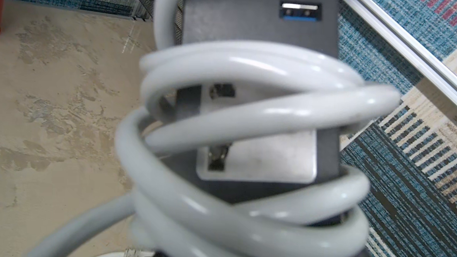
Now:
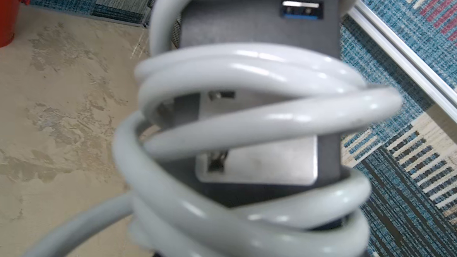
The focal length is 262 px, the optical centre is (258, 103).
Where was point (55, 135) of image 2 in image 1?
[47, 125]
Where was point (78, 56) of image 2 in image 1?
[67, 49]
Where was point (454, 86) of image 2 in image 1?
[442, 59]
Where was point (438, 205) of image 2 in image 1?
[430, 177]
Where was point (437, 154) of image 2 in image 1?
[427, 127]
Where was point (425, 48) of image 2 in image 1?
[413, 22]
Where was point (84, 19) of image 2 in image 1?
[72, 13]
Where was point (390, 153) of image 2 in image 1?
[382, 129]
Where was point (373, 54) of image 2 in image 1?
[362, 32]
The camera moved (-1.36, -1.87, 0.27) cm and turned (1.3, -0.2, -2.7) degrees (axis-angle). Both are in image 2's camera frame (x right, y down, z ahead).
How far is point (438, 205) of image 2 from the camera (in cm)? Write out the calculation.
In image 1: (430, 177)
Lens distortion: small, but non-square pixels can throw off triangulation
Depth ≈ 45.5 cm
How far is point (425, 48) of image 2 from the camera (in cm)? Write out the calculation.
In image 1: (413, 22)
Lens distortion: small, but non-square pixels can throw off triangulation
Depth ≈ 44.7 cm
